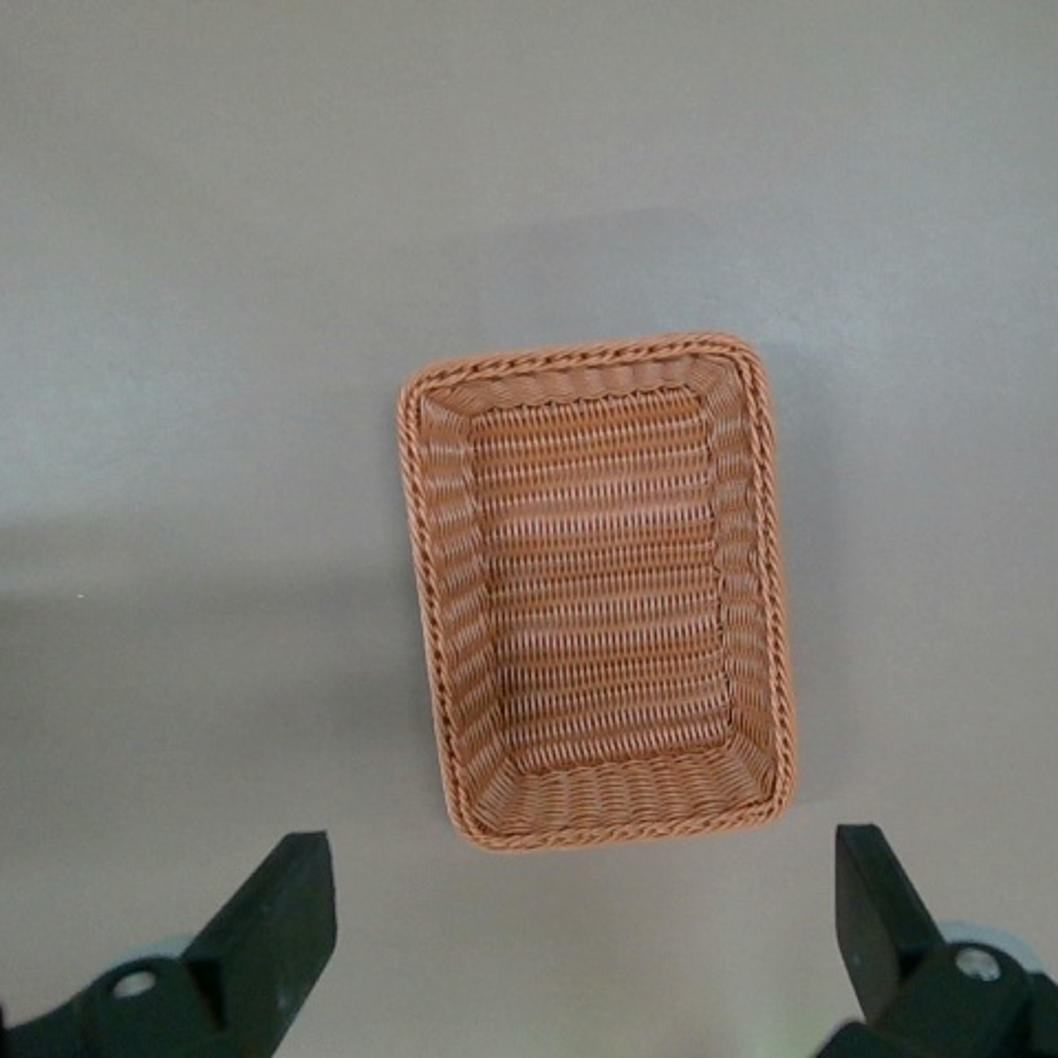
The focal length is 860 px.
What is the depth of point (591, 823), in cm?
60.9
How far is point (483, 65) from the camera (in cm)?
58.5
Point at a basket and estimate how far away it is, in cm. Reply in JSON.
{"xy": [589, 483], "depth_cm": 61.9}
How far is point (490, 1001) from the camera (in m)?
0.676
